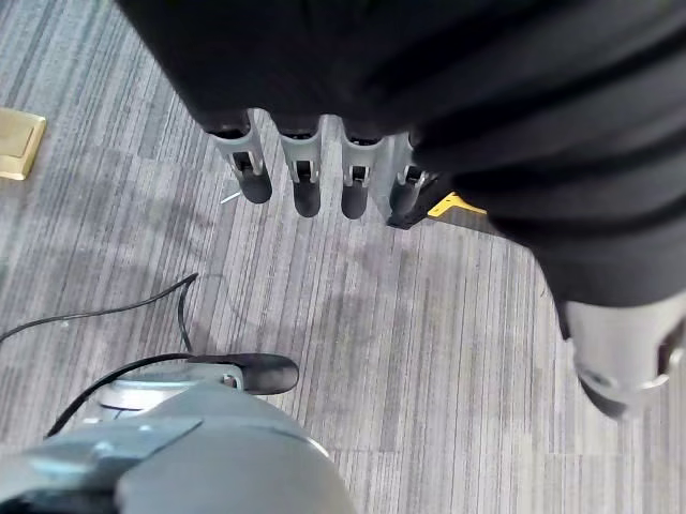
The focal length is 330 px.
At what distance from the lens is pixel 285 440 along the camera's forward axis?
16.7 centimetres

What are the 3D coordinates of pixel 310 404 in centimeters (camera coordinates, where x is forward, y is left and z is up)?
(61.4, 7.3, -23.6)

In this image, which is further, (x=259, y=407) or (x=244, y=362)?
(x=244, y=362)

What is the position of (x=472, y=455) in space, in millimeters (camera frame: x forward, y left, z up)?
(696, -253, -373)

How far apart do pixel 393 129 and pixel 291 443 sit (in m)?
0.155

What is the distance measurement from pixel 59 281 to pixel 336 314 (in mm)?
460

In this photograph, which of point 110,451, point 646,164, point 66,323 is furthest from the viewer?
point 66,323

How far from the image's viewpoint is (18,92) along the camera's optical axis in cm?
55.2

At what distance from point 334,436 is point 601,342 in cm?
61.6

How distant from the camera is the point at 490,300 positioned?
29.70 inches

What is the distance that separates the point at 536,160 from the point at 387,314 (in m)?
0.625

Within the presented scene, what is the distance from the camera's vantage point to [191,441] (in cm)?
14.9

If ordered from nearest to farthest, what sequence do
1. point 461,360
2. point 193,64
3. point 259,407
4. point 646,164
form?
point 646,164 < point 193,64 < point 259,407 < point 461,360

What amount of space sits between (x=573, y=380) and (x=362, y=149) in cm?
90.0

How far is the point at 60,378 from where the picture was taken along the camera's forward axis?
0.527 metres

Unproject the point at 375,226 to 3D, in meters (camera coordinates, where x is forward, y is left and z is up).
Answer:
(0.690, -0.053, 0.103)

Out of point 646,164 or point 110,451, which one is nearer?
point 646,164

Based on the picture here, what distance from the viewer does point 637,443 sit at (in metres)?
0.854

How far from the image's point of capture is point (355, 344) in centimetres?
65.1

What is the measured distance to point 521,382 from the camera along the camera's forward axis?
2.481ft

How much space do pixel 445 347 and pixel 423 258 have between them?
7.60 inches

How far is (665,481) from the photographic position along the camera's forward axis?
2.861 ft

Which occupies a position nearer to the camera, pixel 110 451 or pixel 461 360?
pixel 110 451
